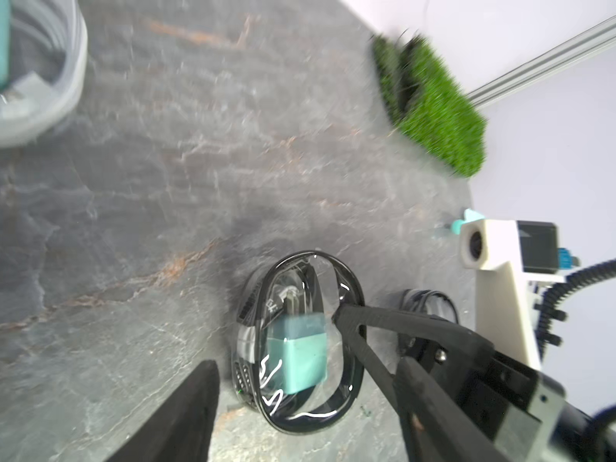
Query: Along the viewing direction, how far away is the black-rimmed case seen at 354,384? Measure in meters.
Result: 0.167 m.
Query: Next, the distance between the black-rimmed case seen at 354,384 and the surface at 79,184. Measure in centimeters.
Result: 19.7 cm.
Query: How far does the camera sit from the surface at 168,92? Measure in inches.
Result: 7.4 in.
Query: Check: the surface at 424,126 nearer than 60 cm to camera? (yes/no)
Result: Yes.
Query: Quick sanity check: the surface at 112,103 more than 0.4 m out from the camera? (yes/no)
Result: No.
